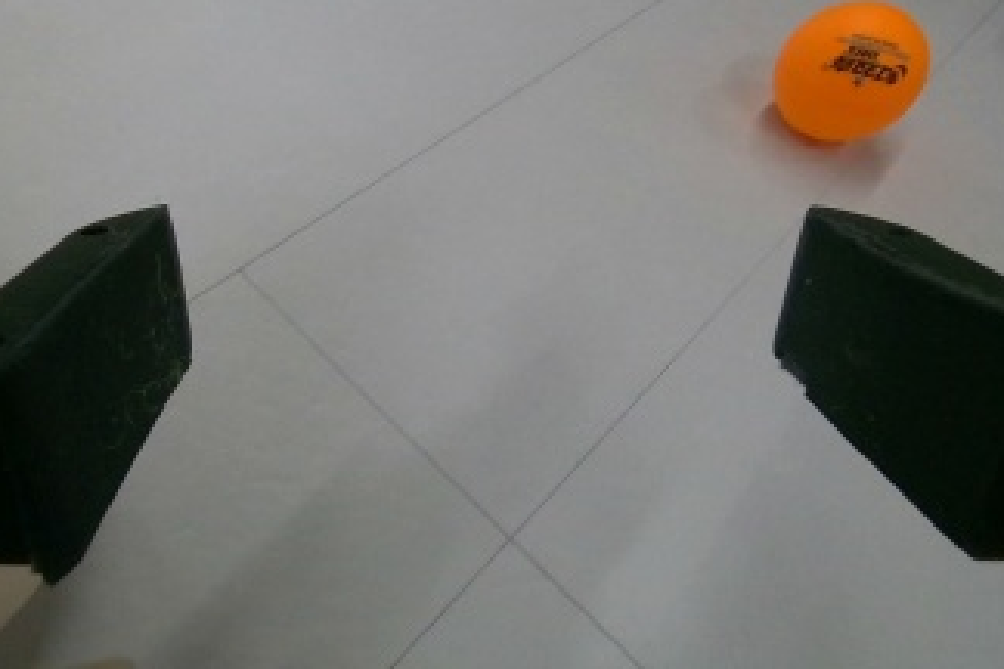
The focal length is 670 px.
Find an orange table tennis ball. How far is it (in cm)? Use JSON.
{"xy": [853, 60], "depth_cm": 18.5}
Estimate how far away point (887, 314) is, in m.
0.08
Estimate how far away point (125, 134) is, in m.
0.19
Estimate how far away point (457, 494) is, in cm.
14.1
